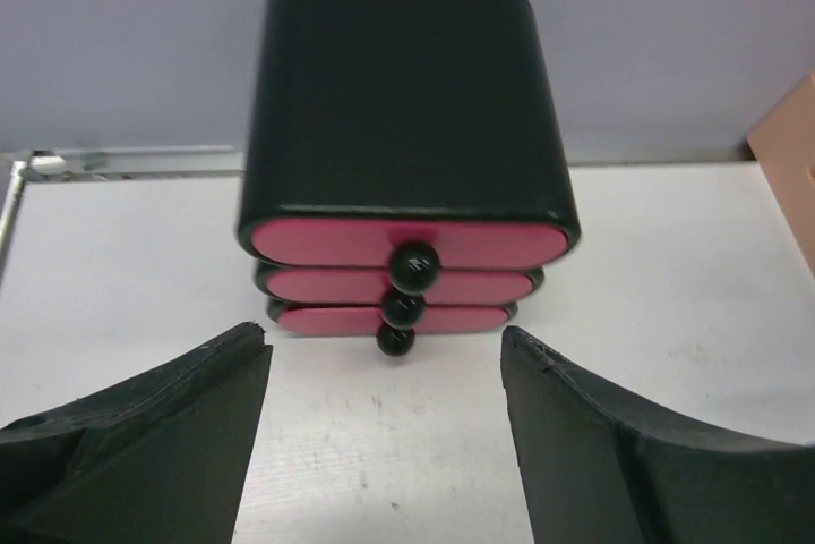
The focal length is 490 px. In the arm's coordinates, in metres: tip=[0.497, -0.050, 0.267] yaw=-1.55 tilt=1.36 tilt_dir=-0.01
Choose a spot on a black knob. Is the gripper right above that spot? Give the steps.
Black knob: pixel (415, 263)
Where the gripper would land: (358, 451)
Gap right in the picture ≈ 0.024 m
Gap up in the picture ≈ 0.076 m
Picture right, in the arm's axes = (cos(yaw), sin(yaw)) = (cos(-1.55), sin(-1.55)) = (0.021, -1.000)
Picture up, in the arm's axes = (-sin(yaw), cos(yaw)) = (1.000, 0.021)
Move = gap right × picture right + gap up × picture up = 0.024 × (0.021, -1.000) + 0.076 × (1.000, 0.021) = (0.077, -0.022) m
New position = tip + move = (0.497, -0.050) + (0.077, -0.022) = (0.574, -0.072) m
Length of the move = √(0.077² + (-0.022)²) = 0.080 m
Lined up (within 0.02 m)? 0.080 ≥ 0.02, so no
